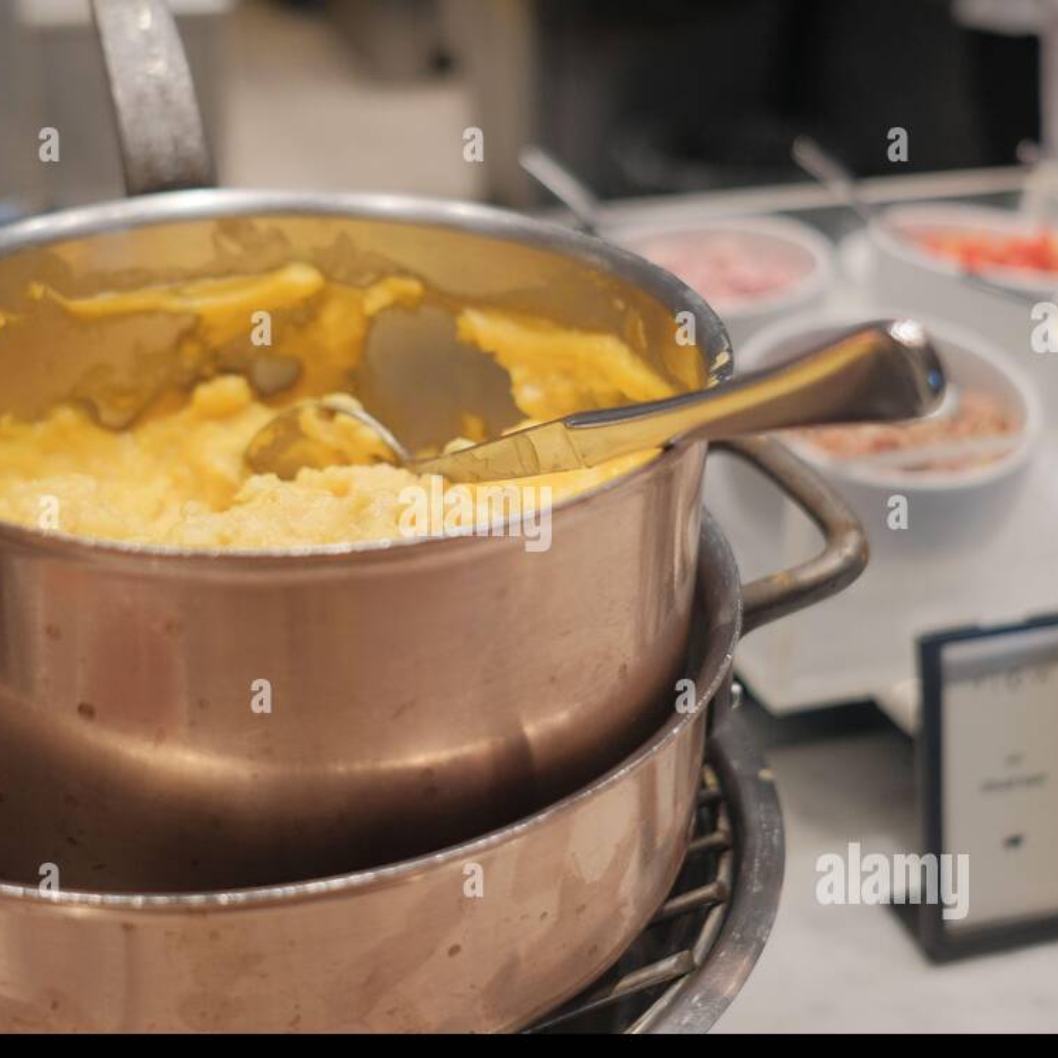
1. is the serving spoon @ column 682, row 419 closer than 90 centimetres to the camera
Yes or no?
Yes.
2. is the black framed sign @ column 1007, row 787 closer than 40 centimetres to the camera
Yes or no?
No.
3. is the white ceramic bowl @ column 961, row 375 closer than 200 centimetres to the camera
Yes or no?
Yes.
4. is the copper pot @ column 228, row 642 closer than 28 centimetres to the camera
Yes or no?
No.
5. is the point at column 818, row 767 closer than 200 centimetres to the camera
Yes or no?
Yes.
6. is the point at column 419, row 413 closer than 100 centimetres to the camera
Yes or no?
Yes.
